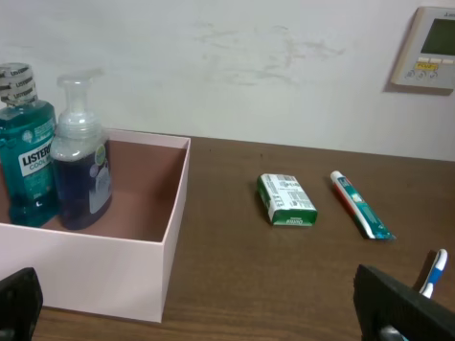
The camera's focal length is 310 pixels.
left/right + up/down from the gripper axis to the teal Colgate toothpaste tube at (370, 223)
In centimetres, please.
22.9 centimetres to the right and 15.4 centimetres down
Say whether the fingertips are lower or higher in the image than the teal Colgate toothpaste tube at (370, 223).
lower
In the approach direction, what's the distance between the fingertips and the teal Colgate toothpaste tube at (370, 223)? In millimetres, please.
262 millimetres
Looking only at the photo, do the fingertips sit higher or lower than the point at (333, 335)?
higher
